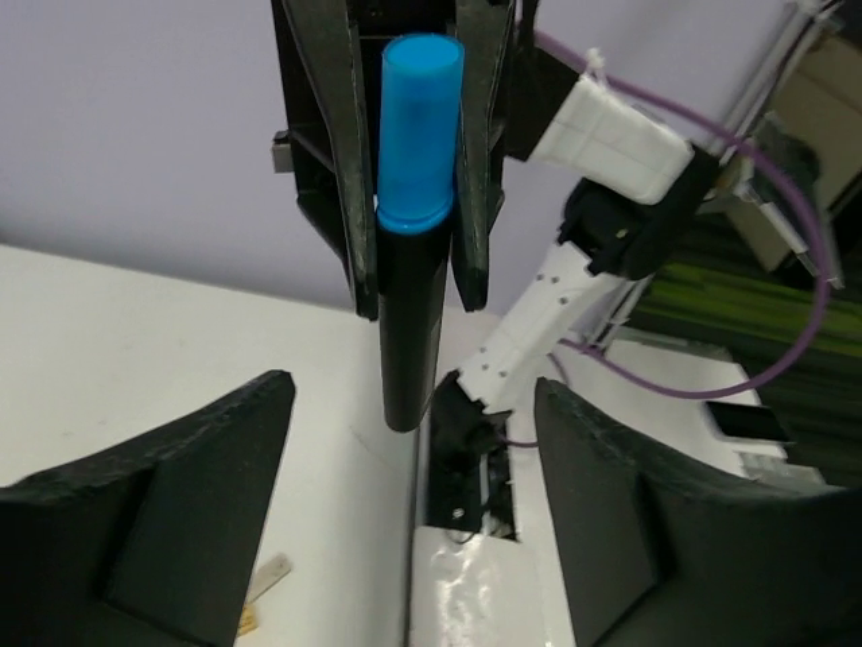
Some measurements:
1. What distance is the blue-capped marker located at 423,64 from the robot's fingertips? Tell me briefly.
From the end effector fingertips to the blue-capped marker located at 423,64 it is 8.4 centimetres.
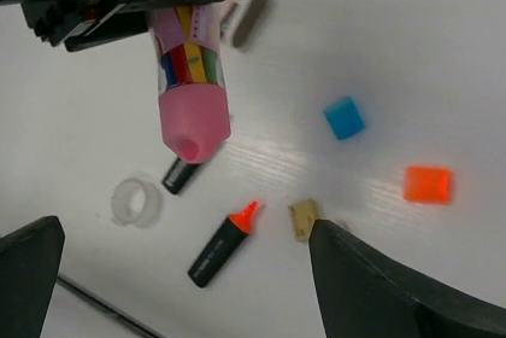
2. What distance is the blue square located at 342,114 from the robot's fingertips? Tell me briefly.
From the end effector fingertips to the blue square located at 342,114 it is 28.6 centimetres.
